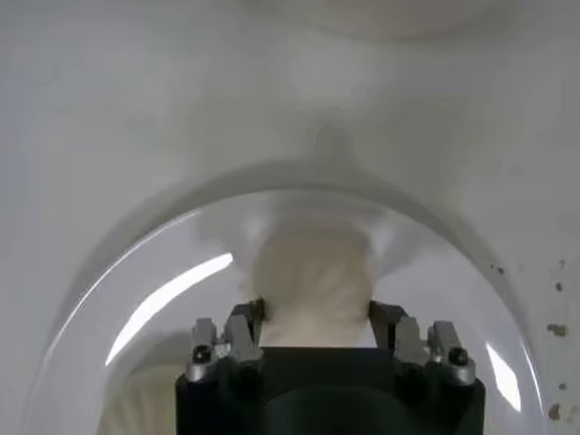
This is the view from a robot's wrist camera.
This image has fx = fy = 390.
Camera-to-spot at pixel column 100, row 31 range? No need to be exact.
10 inches
Camera-to-spot at pixel column 339, row 164 range? No need to be exact.
10 inches
Camera-to-spot at pixel column 215, row 265 range? No need to be exact.
10 inches
